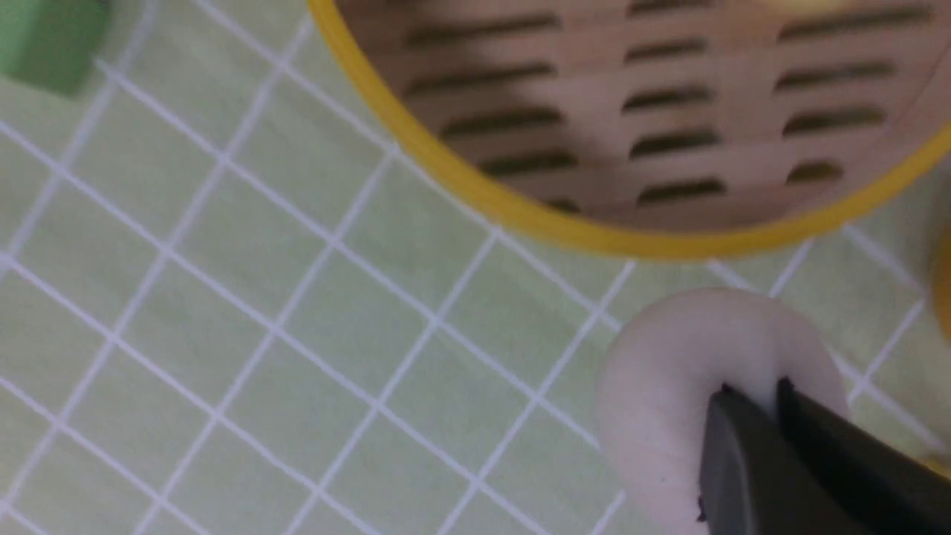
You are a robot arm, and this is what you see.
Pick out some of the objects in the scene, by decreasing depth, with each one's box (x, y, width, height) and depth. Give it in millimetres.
1. yellow-rimmed basket: [310, 0, 641, 259]; 224 mm
2. yellow object: [309, 0, 642, 259]; 195 mm

